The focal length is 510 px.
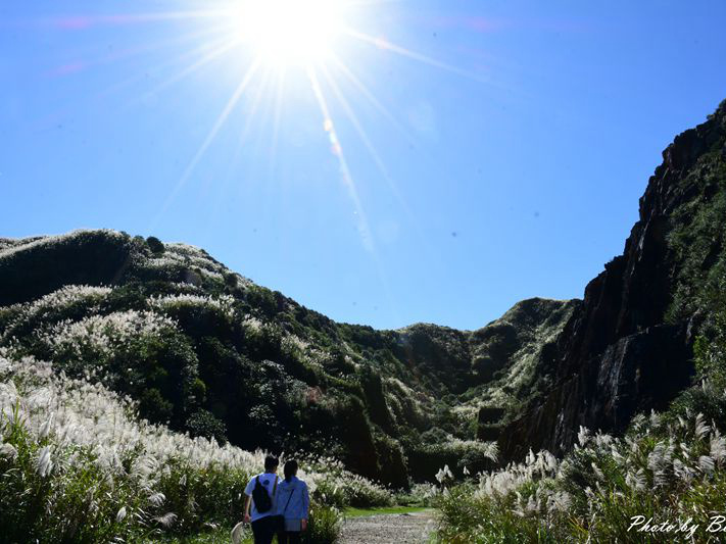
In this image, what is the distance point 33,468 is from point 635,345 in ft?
59.1

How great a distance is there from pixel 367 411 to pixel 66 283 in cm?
3303

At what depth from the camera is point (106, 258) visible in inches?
2091

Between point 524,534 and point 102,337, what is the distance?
23.3m

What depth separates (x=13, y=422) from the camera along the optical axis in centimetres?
564

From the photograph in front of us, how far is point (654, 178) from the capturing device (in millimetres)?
33908

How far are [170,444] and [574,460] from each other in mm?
8500

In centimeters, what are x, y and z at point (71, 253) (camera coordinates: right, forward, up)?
(-3022, 5336, 191)

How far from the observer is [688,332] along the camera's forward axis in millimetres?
16970

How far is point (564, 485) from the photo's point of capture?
27.5ft

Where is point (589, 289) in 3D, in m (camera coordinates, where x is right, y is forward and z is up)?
(15.17, 33.43, -1.16)

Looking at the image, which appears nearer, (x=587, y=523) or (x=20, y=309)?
(x=587, y=523)

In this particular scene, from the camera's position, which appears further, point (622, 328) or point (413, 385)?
point (413, 385)

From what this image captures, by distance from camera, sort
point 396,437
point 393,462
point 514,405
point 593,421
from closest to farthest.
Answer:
1. point 593,421
2. point 393,462
3. point 396,437
4. point 514,405

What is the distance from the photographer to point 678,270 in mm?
24053

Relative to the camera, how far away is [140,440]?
417 inches

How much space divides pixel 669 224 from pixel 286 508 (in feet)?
91.2

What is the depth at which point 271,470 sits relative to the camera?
289 inches

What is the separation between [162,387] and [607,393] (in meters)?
18.9

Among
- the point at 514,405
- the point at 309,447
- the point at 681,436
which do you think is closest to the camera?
the point at 681,436

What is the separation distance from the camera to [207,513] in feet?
35.7

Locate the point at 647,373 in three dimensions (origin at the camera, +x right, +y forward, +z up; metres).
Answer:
(9.56, 16.71, -3.39)

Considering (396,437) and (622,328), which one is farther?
(396,437)
